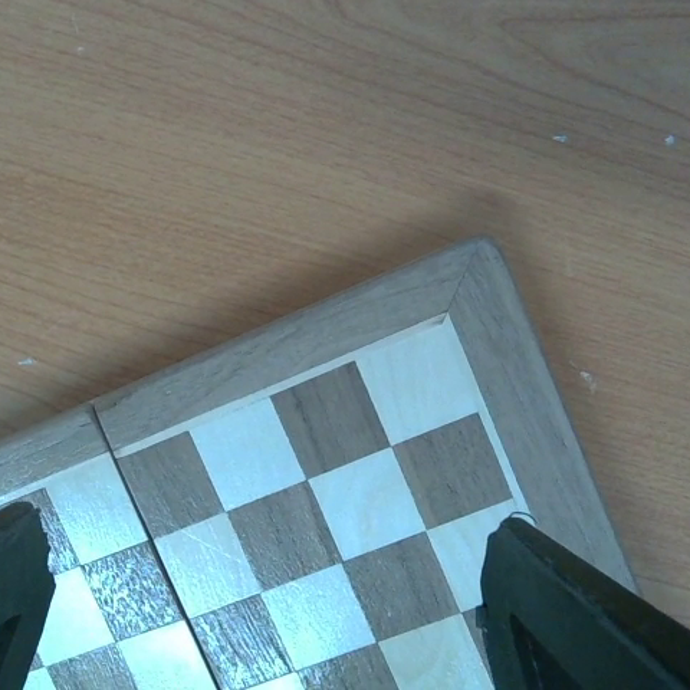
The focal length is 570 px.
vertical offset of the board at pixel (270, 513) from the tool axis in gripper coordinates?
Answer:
The gripper should go 2.4 inches down.
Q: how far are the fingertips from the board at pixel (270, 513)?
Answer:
I estimate 3.8 inches.
